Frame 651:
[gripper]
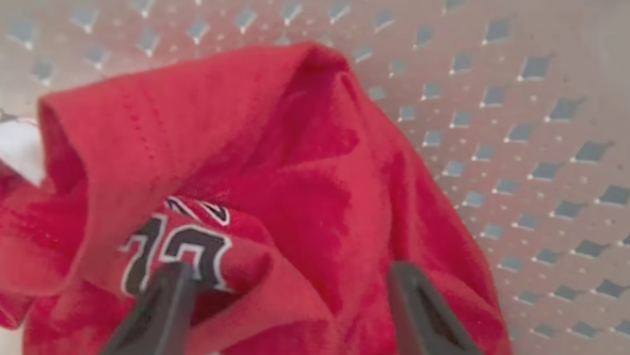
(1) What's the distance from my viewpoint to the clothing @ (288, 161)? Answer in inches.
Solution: About 5.3 in
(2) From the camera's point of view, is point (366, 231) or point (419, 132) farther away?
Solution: Point (419, 132)
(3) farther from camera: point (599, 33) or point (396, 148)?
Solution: Point (396, 148)
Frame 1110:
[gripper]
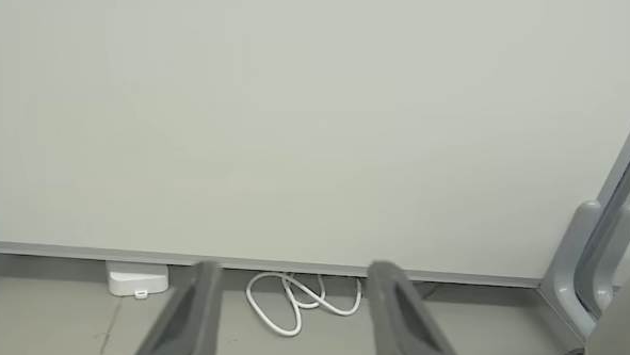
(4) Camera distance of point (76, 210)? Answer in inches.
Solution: About 29.4 in
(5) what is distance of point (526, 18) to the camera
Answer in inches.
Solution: About 27.5 in
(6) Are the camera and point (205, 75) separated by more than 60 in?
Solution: No
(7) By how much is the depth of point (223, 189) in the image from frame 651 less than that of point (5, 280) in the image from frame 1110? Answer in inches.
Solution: 25.9 in
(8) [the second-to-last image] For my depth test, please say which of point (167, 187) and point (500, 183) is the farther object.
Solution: Point (500, 183)
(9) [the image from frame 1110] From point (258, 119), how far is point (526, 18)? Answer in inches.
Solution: About 14.6 in
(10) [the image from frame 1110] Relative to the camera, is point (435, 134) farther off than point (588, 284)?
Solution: No
